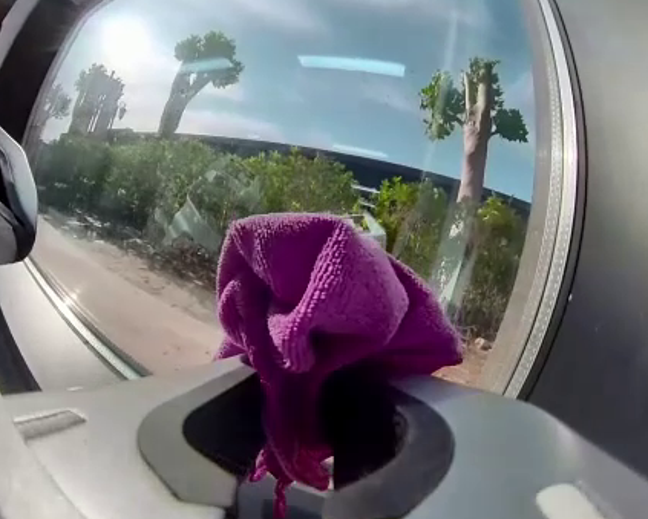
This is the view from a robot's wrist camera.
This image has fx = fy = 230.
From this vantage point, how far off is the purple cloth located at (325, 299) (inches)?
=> About 3.0 in.
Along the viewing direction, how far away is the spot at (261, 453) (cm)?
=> About 8.7 cm.
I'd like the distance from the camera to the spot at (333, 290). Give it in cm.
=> About 7.7 cm.
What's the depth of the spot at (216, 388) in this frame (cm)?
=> About 6.5 cm.
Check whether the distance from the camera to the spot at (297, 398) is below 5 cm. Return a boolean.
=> False
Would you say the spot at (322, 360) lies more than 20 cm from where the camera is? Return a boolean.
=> False
